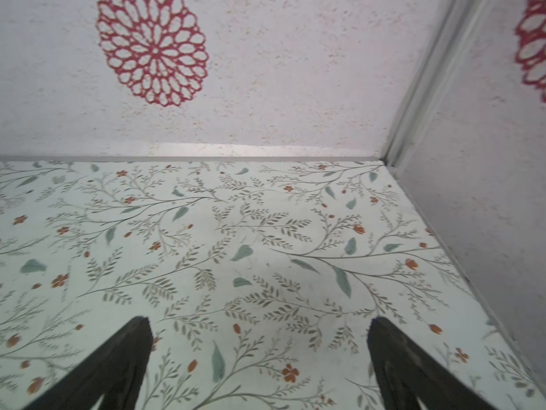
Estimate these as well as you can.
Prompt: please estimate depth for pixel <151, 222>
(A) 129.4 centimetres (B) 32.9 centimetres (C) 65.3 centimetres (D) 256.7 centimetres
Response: B

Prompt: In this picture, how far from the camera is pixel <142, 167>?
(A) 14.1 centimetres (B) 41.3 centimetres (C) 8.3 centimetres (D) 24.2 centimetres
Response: B

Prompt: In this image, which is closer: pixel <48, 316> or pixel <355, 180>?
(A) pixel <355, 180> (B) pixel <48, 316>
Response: B

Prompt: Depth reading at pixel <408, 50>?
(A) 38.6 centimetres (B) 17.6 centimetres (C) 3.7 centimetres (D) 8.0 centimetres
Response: A

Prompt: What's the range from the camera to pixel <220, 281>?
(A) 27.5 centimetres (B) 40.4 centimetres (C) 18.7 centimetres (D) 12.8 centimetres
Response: A

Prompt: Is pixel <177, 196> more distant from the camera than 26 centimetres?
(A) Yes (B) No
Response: A

